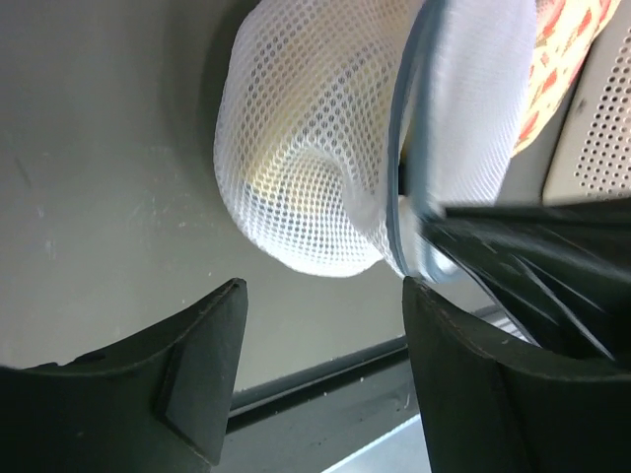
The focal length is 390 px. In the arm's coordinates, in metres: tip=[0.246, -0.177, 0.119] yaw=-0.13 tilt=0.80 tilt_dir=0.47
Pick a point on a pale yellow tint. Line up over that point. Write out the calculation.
Pale yellow tint: pixel (286, 119)
Going straight down, the gripper lands at: (205, 209)
Offset right in the image ≈ 0.016 m
Offset up in the image ≈ 0.057 m
Image right, in the arm's axes = (cos(yaw), sin(yaw)) = (cos(-0.13), sin(-0.13)) = (0.992, -0.130)
Image up, in the arm's axes = (-sin(yaw), cos(yaw)) = (0.130, 0.992)
Move = offset right × image right + offset up × image up = 0.016 × (0.992, -0.130) + 0.057 × (0.130, 0.992) = (0.023, 0.054) m
Target = tip + move = (0.246, -0.177) + (0.023, 0.054) = (0.269, -0.123) m
Distance to move = √(0.023² + 0.054²) = 0.059 m
Lined up already (within 0.02 m)? 0.059 ≥ 0.02, so no
